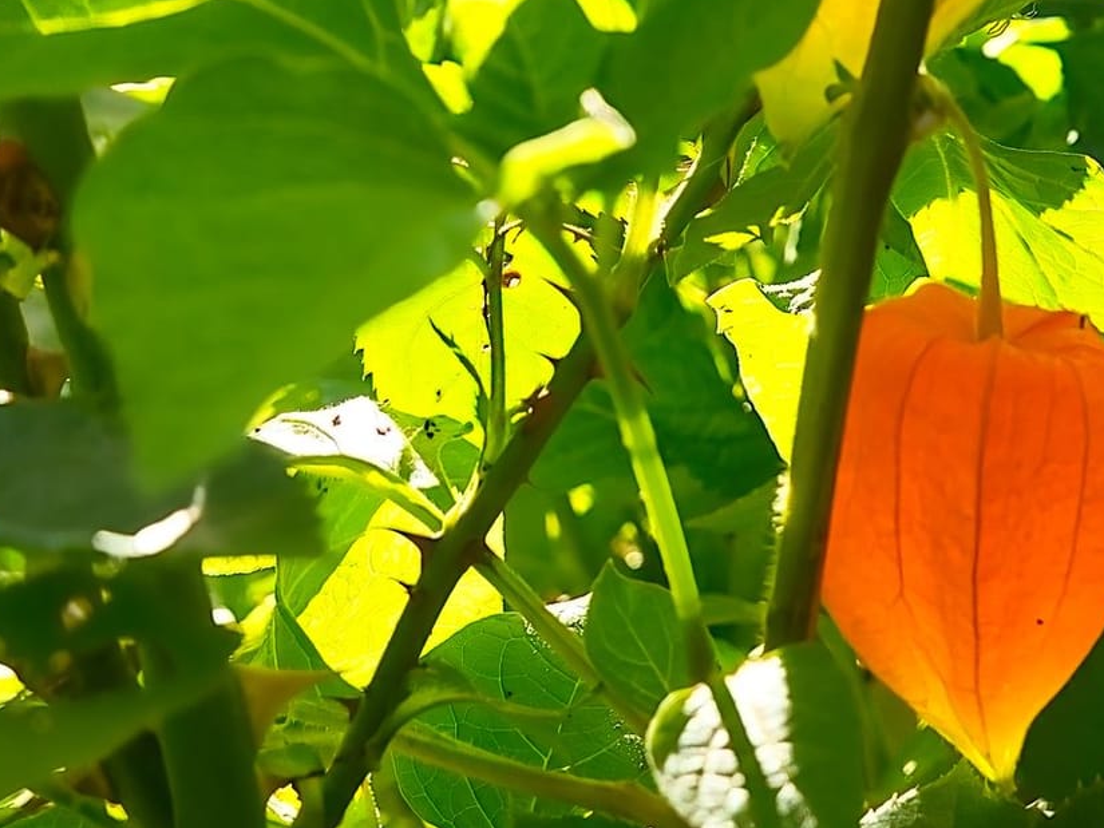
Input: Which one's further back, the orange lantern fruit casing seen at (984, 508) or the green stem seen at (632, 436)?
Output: The orange lantern fruit casing.
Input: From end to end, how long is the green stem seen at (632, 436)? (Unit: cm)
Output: About 4.6 cm.
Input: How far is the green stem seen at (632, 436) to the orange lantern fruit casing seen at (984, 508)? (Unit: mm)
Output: About 64 mm.
